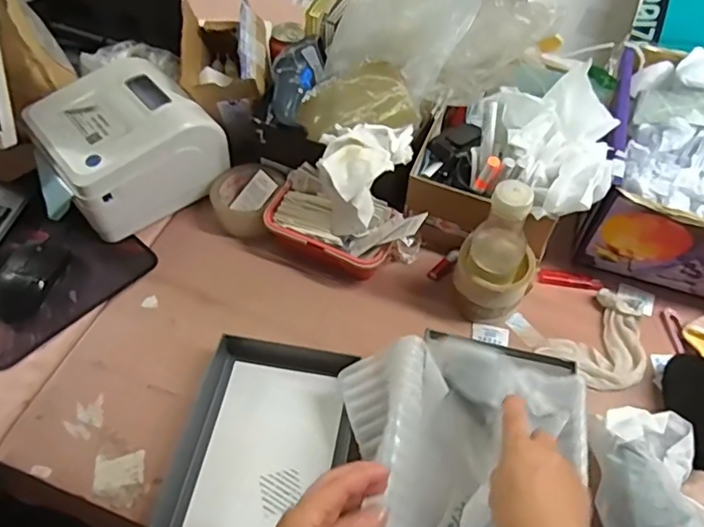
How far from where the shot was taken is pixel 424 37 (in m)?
0.698

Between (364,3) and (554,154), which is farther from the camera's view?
(364,3)

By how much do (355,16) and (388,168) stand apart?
237mm

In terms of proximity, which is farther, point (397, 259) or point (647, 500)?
point (397, 259)

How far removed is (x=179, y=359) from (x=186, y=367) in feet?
0.042

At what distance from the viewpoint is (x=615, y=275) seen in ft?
2.373

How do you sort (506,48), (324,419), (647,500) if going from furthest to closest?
(506,48)
(324,419)
(647,500)

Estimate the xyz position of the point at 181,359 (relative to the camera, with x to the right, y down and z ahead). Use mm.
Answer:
(-200, 113, 662)

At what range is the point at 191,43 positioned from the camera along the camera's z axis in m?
0.756

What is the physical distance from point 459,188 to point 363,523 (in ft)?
1.439

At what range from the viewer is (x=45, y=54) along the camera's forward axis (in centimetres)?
71.1

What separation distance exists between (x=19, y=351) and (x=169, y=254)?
20.2 centimetres

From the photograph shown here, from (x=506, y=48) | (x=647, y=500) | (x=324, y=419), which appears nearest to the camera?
(x=647, y=500)

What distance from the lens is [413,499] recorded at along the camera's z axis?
514 mm

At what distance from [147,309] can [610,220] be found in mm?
572

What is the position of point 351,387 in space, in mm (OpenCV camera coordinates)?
(0, 129, 580)

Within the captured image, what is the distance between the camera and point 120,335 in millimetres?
674

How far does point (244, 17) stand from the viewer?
0.770m

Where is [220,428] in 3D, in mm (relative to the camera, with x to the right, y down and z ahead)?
(-141, 178, 605)

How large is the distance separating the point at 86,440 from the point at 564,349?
0.544m

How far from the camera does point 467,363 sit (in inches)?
20.83

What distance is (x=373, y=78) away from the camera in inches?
28.99

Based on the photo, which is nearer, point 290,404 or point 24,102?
point 290,404
